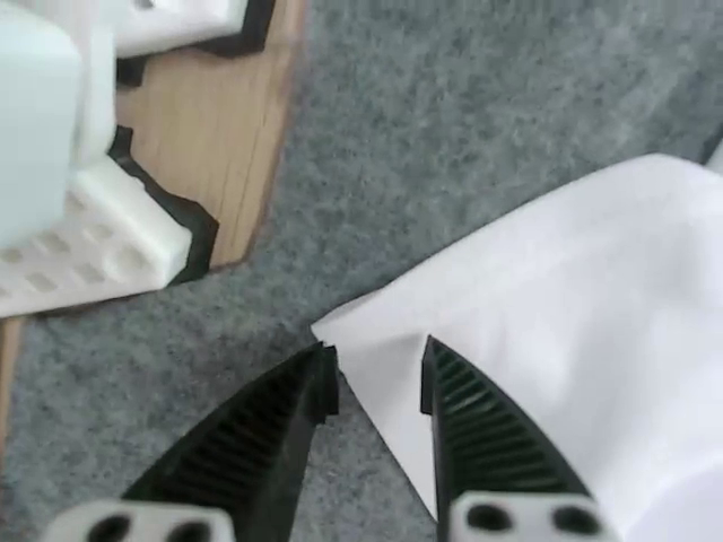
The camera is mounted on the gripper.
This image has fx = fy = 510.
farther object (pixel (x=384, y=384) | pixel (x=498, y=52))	Pixel (x=384, y=384)
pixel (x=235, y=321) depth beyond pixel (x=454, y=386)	3 centimeters
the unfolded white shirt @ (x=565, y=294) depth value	13 centimeters
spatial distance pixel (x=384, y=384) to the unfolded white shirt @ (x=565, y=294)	5 centimeters
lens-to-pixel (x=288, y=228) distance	13 centimeters
